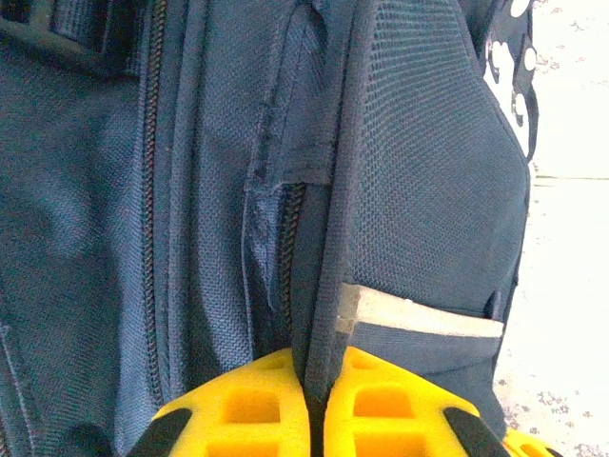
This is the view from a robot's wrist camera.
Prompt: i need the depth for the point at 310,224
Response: 2.9 inches

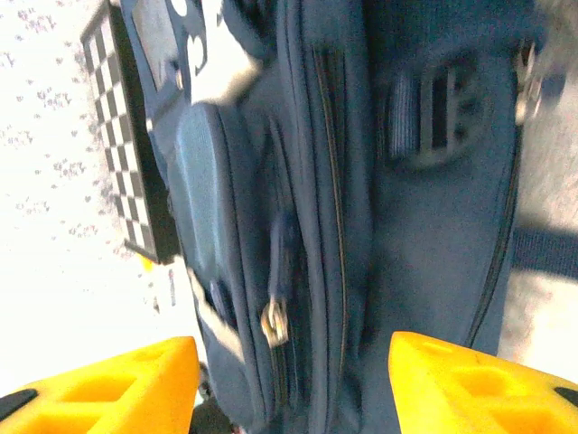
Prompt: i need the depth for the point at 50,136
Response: 23.1 inches

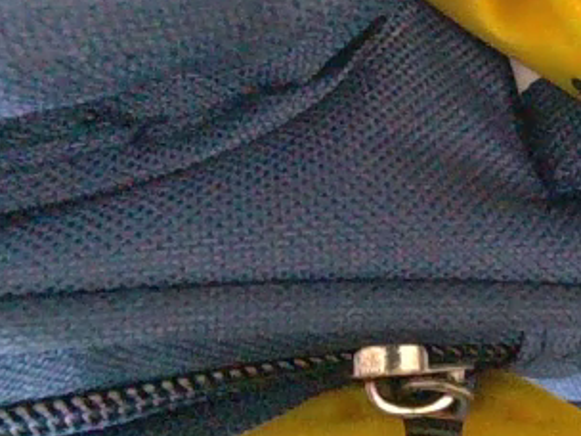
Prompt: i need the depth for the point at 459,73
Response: 3.4 inches

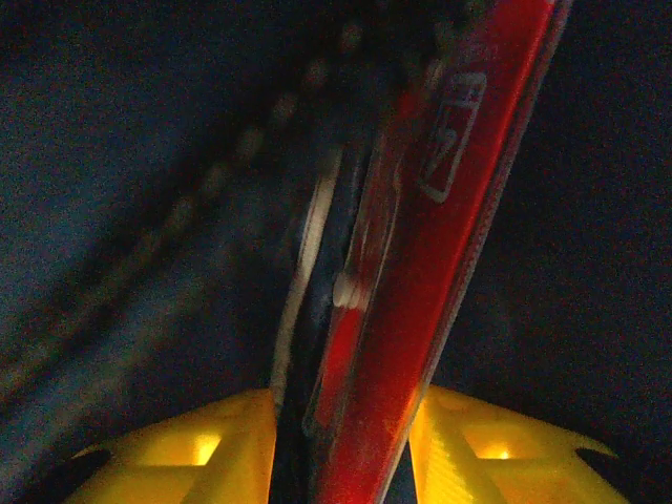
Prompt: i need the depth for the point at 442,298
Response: 2.9 inches

